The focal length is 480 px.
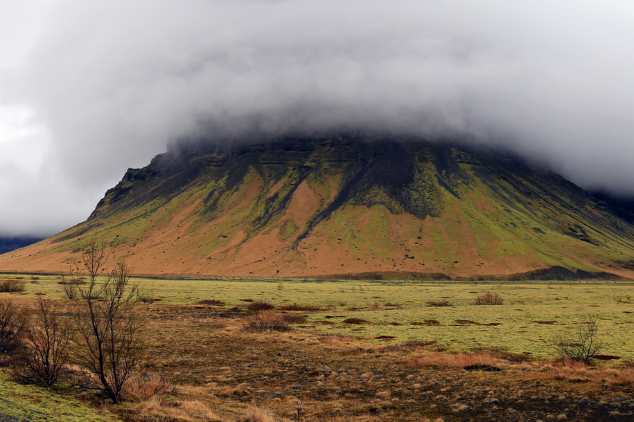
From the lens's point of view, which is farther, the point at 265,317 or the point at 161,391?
the point at 265,317

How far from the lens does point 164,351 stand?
42565 millimetres

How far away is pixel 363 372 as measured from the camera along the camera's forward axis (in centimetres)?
3489

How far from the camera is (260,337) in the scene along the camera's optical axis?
50297 mm

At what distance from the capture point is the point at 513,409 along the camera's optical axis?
84.2ft

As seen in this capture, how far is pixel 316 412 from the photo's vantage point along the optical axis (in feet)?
84.7

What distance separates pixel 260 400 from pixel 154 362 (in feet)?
43.1

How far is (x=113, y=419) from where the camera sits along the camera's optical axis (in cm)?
1884

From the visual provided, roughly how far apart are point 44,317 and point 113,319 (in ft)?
10.7

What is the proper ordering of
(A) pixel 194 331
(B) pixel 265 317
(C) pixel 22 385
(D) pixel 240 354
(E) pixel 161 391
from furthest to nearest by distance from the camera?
(B) pixel 265 317, (A) pixel 194 331, (D) pixel 240 354, (E) pixel 161 391, (C) pixel 22 385

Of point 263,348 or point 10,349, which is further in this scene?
point 263,348

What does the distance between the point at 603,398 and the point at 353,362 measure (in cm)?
1736

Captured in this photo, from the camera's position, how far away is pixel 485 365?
3419 cm

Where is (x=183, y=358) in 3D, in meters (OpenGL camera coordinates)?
(-10.33, -11.52, -39.86)

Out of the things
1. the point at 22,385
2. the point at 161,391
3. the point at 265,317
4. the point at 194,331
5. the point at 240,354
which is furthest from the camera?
the point at 265,317

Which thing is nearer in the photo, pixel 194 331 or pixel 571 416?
pixel 571 416

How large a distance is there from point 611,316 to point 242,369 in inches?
1910

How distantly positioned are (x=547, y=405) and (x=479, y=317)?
1556 inches

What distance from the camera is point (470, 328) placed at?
52.4m

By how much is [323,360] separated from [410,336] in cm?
1282

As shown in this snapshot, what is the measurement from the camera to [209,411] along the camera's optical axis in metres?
22.9

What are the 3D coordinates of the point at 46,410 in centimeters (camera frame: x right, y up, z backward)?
(-915, -675, -1768)

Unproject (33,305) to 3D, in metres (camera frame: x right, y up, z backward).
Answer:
(-41.42, -13.67, -74.49)
